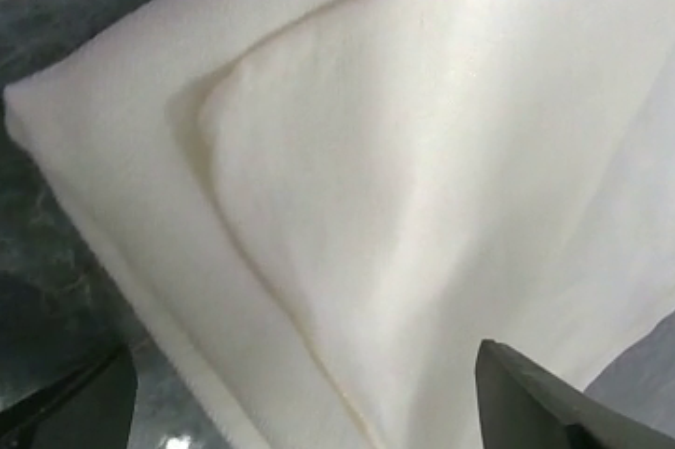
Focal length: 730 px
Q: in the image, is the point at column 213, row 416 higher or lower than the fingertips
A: lower
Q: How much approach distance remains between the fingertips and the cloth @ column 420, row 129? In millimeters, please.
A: approximately 47 millimeters
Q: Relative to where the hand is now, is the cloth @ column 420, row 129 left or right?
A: right
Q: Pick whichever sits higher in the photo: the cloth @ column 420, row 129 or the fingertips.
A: the cloth @ column 420, row 129
